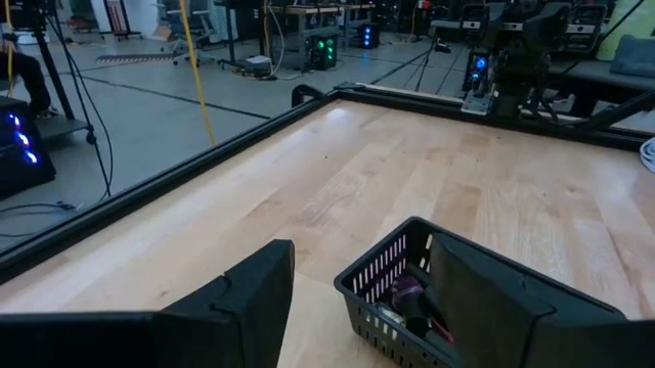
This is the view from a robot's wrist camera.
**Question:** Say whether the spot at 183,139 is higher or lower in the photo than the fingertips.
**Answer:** In the photo, the spot at 183,139 appears higher than the fingertips.

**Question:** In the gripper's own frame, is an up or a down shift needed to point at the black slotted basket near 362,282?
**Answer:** The gripper should go down.

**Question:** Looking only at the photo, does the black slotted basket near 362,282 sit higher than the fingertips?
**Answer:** No.

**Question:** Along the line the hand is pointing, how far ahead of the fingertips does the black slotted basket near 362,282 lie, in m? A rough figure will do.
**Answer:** 0.11 m in the pointing direction.

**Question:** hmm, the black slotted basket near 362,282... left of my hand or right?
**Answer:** Right, I think.

